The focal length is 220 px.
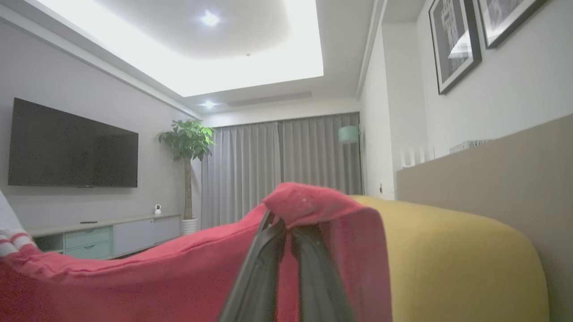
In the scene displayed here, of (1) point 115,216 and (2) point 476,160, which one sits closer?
(2) point 476,160

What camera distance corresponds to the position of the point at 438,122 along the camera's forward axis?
4.986 feet

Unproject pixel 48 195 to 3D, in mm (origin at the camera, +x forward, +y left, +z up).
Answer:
(1944, 2204, -157)

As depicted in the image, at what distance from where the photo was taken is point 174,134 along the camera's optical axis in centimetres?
340.2

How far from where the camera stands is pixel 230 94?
145.83 inches

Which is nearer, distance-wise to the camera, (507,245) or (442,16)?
(507,245)

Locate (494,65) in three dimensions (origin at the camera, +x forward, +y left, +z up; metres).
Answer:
(0.943, -0.930, 0.508)

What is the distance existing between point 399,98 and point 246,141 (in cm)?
292.3

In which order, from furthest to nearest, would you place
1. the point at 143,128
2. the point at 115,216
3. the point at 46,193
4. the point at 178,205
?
the point at 178,205 > the point at 143,128 > the point at 115,216 > the point at 46,193

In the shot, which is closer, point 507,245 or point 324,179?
point 507,245

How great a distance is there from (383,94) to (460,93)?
78.2 cm

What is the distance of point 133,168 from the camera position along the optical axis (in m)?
2.780

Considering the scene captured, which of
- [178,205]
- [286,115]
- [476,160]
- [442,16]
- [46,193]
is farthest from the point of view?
[286,115]

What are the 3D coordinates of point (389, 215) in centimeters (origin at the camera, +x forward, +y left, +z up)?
(86.1, -40.0, -14.5)

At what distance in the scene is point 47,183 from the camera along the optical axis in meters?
1.890

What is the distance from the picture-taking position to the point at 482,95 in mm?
1044

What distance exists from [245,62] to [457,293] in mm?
3101

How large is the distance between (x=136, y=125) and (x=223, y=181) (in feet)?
5.608

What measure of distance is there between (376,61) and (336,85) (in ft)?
4.203

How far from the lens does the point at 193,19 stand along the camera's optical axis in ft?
6.992

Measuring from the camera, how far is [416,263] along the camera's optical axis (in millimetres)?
511

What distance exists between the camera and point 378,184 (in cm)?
234.8

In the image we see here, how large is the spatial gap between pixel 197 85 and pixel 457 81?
3340 millimetres
